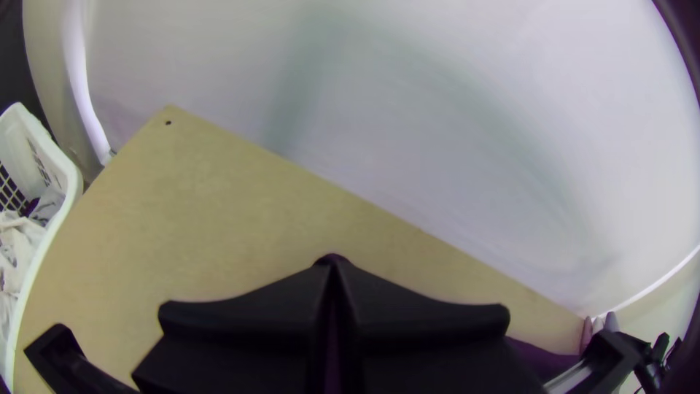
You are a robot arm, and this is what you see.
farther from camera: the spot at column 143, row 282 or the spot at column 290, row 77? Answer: It would be the spot at column 290, row 77.
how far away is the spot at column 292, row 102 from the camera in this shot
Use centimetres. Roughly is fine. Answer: The camera is 29 cm from the spot at column 292, row 102.
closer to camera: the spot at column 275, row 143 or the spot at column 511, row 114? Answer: Should be the spot at column 511, row 114.
